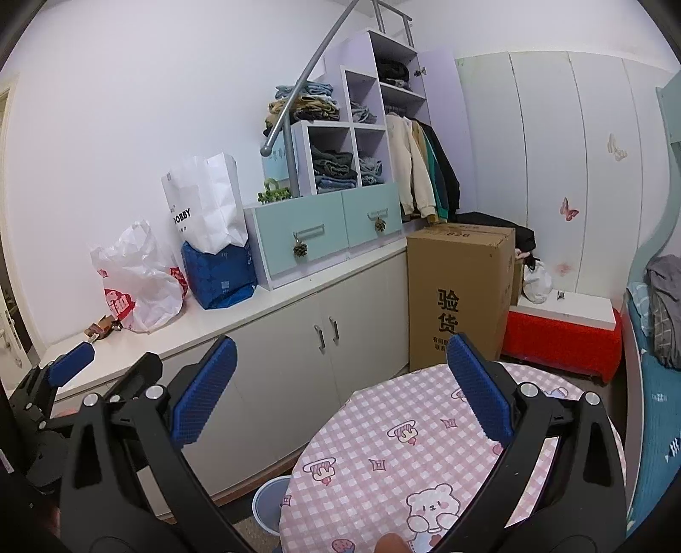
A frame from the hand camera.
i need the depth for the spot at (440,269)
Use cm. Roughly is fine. 106
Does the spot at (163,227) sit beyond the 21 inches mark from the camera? Yes.
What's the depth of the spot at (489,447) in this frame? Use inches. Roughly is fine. 11
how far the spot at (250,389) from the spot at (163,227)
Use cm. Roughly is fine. 71
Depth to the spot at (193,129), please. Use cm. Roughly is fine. 89
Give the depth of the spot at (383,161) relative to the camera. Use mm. 1251
